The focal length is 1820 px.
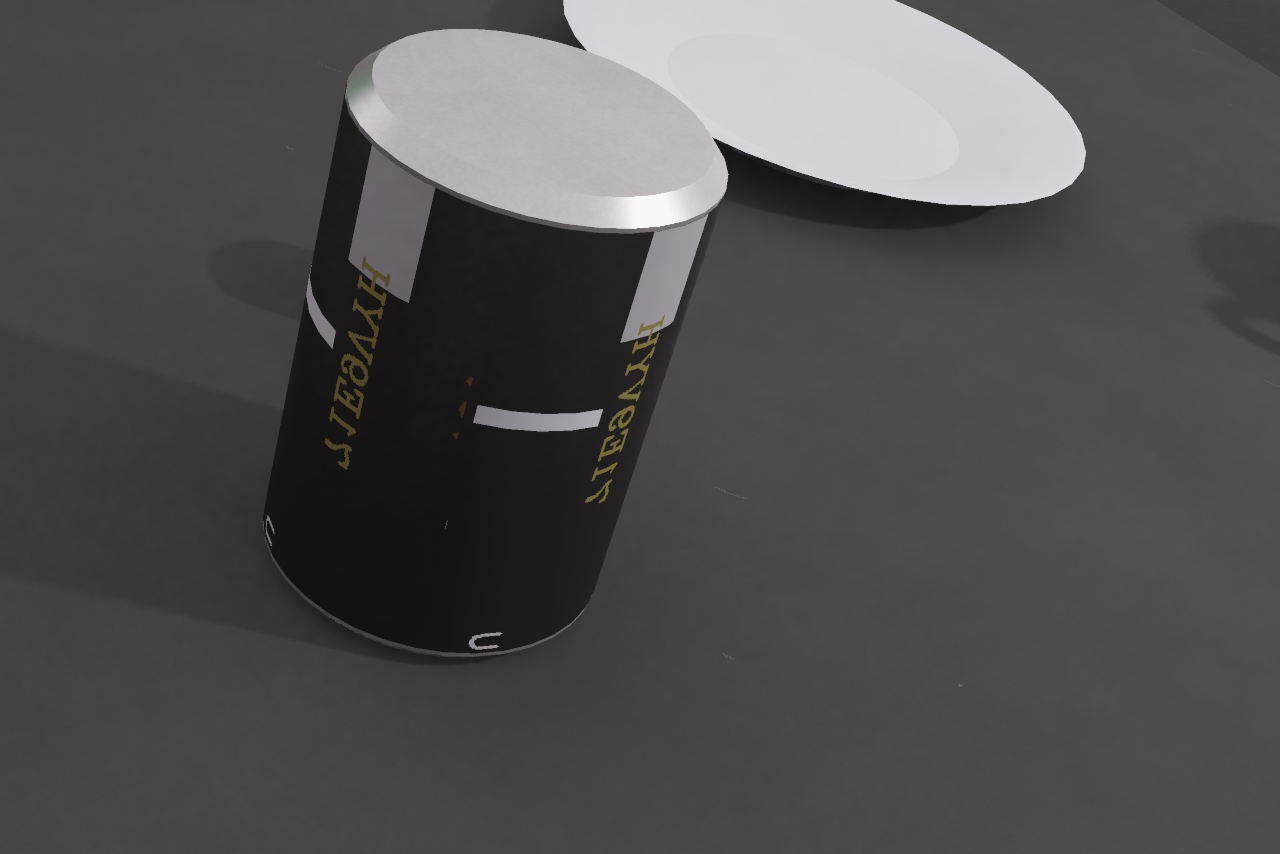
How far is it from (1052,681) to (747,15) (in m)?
0.366

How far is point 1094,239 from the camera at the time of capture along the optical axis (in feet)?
2.108

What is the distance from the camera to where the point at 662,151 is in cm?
34.0

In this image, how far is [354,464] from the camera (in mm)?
350

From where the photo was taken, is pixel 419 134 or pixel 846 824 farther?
pixel 846 824

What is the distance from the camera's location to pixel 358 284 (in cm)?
33.4

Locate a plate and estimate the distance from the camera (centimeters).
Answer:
(848,94), 68.2 centimeters

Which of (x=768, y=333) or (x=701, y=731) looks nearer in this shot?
(x=701, y=731)

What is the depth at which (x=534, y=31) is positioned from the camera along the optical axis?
2.169 feet

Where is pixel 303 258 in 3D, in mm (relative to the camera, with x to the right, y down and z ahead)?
(-91, -45, 489)

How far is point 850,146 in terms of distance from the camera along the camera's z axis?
2.106 feet

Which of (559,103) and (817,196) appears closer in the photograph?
(559,103)

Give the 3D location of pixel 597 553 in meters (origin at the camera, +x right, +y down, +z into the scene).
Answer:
(-0.009, 0.026, 0.380)

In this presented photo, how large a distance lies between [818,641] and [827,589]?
20 mm

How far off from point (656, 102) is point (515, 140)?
0.042 metres

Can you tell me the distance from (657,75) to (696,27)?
0.062 metres

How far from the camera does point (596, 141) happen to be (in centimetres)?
33.6

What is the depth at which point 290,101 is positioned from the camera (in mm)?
563
